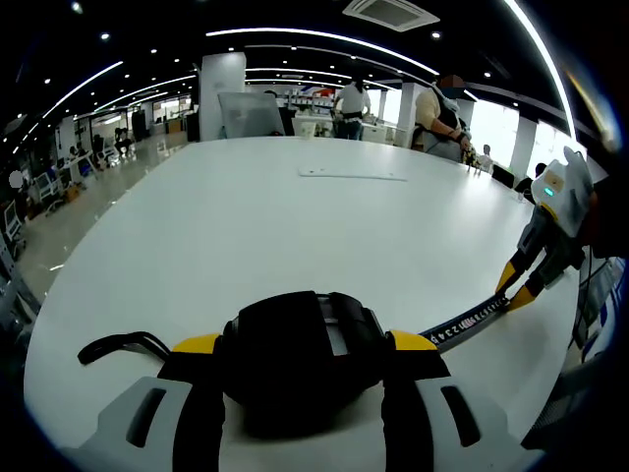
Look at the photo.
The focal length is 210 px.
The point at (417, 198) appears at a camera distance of 43.2 cm.
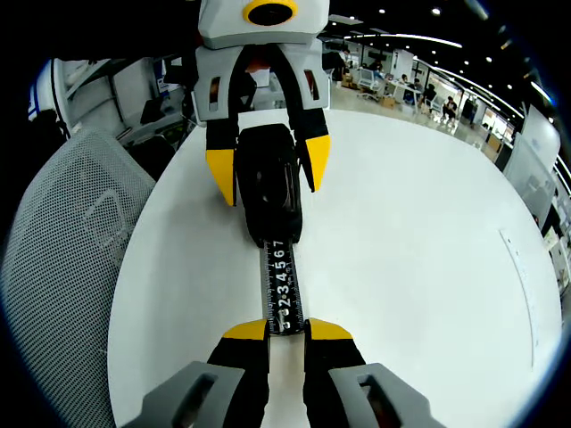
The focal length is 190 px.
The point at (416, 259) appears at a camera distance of 15.7 cm.
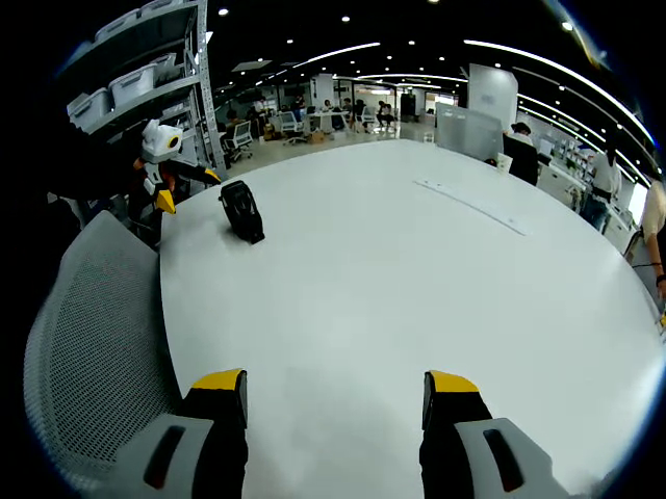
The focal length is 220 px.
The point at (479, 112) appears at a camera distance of 79.6 cm.
